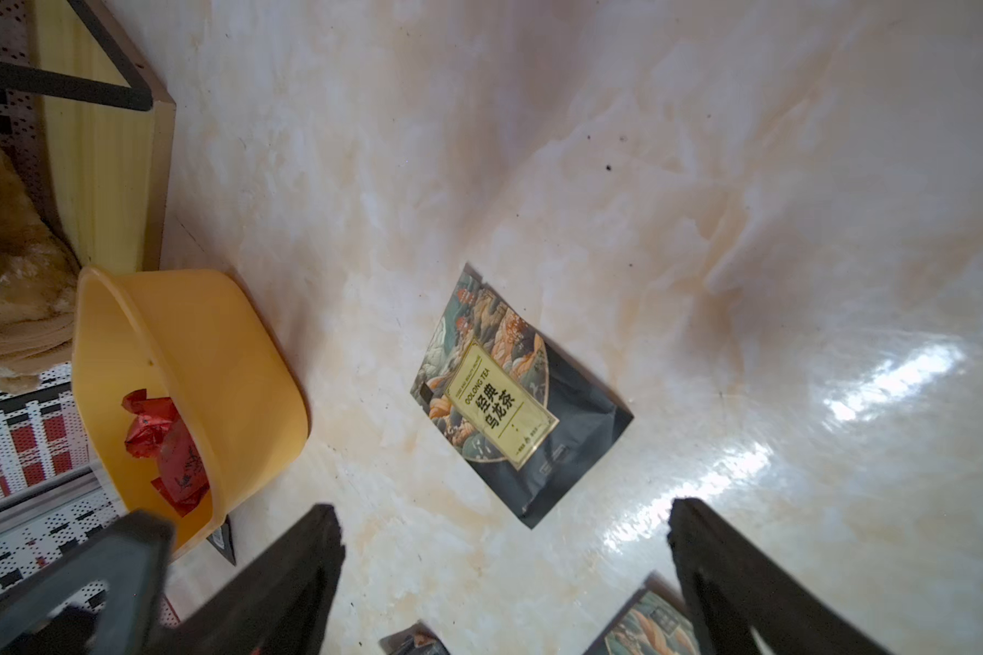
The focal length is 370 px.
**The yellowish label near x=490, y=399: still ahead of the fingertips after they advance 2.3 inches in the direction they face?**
yes

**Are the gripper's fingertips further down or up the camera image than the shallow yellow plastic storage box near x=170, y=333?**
The gripper's fingertips are further down in the camera image.

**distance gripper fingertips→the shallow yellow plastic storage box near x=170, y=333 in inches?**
I'd put it at 8.7 inches.

